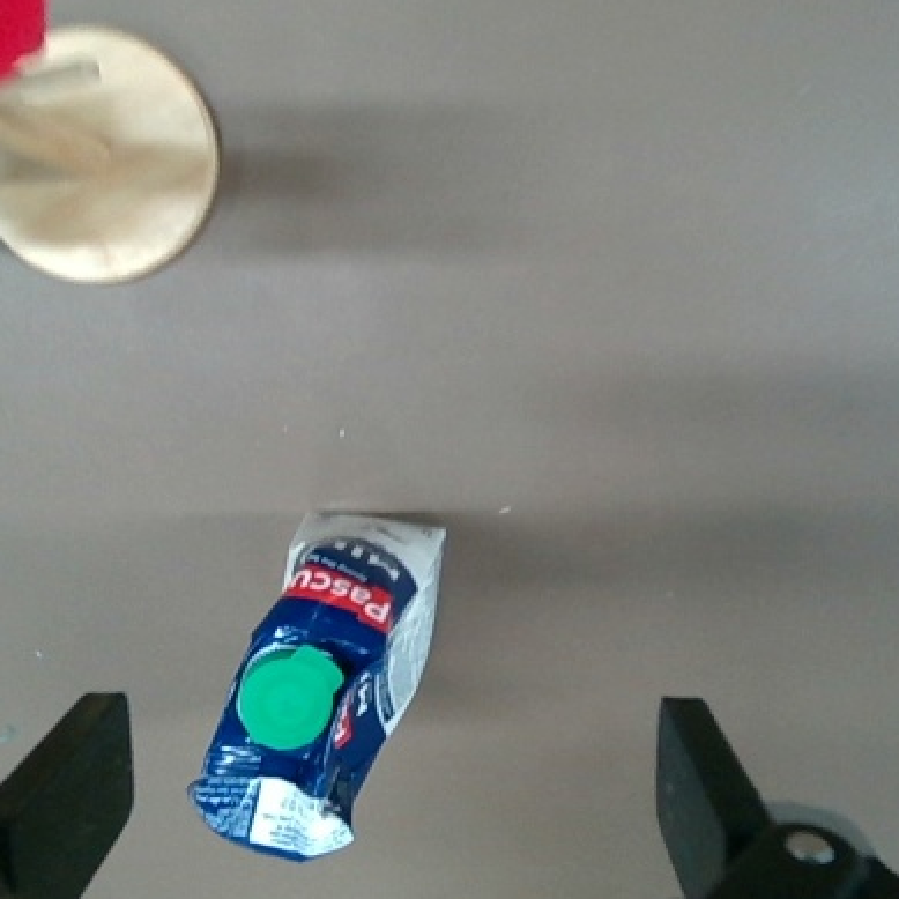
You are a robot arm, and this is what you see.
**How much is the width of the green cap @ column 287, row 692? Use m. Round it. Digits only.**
0.03

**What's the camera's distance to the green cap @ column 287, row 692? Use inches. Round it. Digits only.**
12

